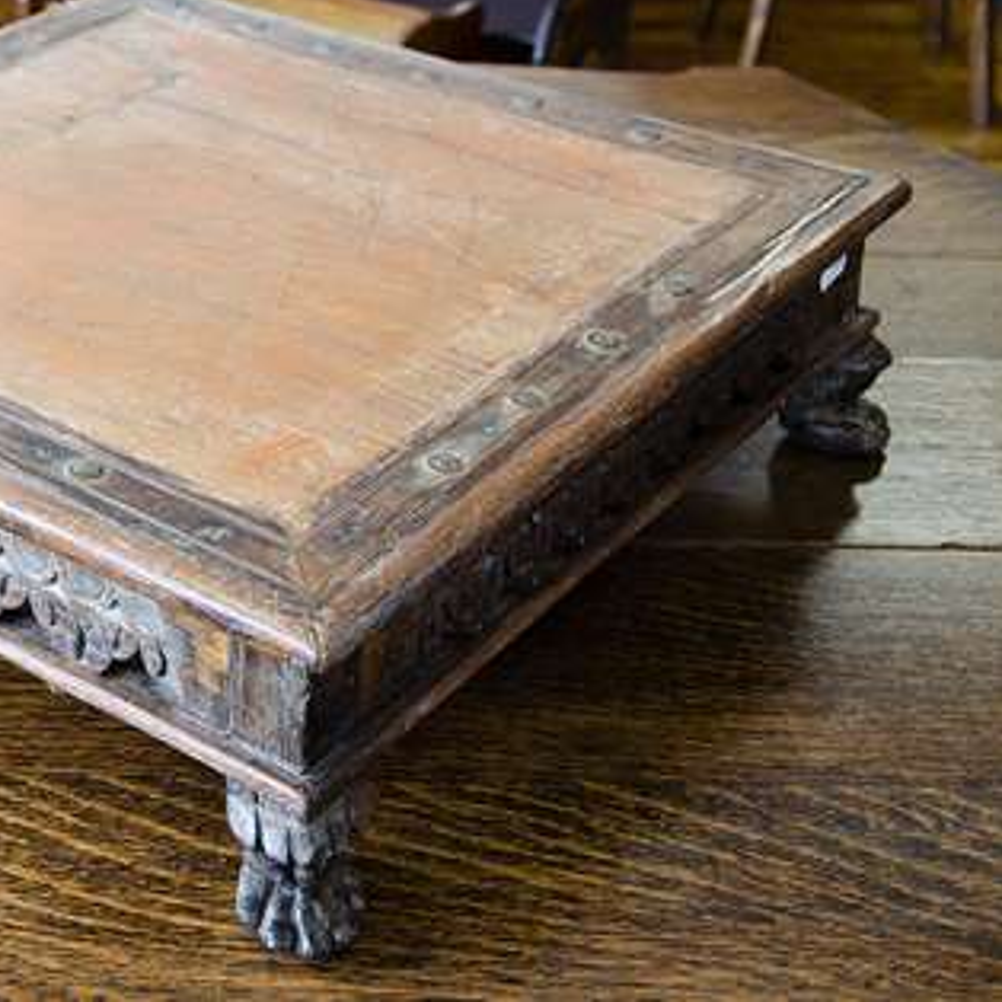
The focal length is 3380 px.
Can you tell how far the carved lion paw foot located at (298, 872) is from the camera?
A: 191 centimetres B: 131 centimetres

B

What's the camera's distance to the low wooden stand?
A: 552 centimetres B: 69 centimetres C: 139 centimetres D: 277 centimetres

C

I need the actual distance from the low wooden stand located at (189, 368) to the carved lion paw foot located at (298, 872), not the on-screen one.
A: 11 centimetres B: 6 centimetres C: 22 centimetres D: 3 centimetres

C

Depth to the point at (413, 276), please.
A: 219 centimetres B: 331 centimetres C: 146 centimetres

C

What's the length of the vector from the point at (272, 690) to the point at (413, 276)?
A: 44 centimetres B: 25 centimetres

B

Give me the depth of the point at (33, 611).
A: 471 centimetres B: 135 centimetres C: 252 centimetres

B

